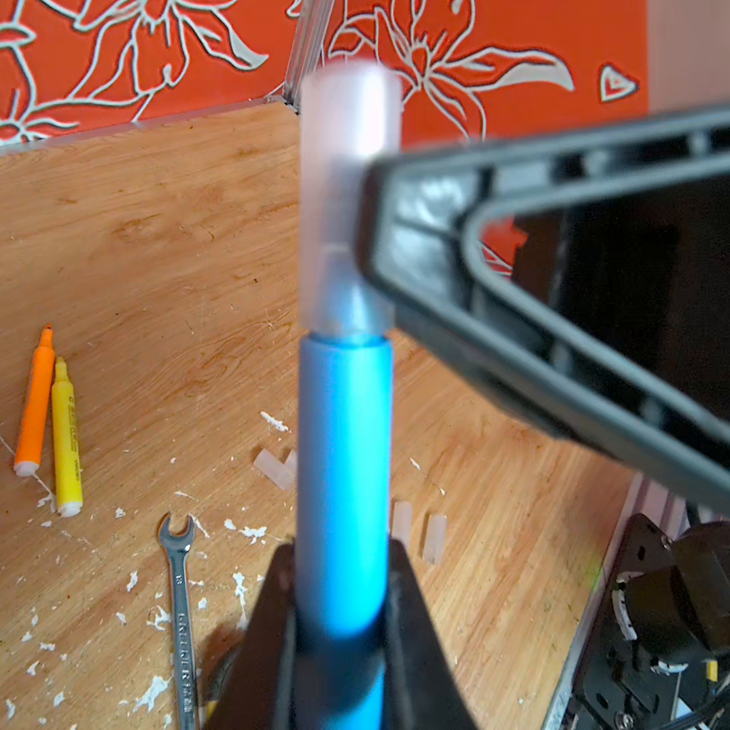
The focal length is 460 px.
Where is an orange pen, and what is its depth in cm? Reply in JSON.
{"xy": [44, 357], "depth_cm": 37.4}
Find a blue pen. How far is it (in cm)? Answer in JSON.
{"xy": [348, 94], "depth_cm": 6.2}
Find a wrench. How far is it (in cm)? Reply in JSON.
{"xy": [176, 544], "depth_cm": 33.1}
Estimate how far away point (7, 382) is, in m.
0.365
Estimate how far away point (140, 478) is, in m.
0.353
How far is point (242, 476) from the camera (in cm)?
37.9
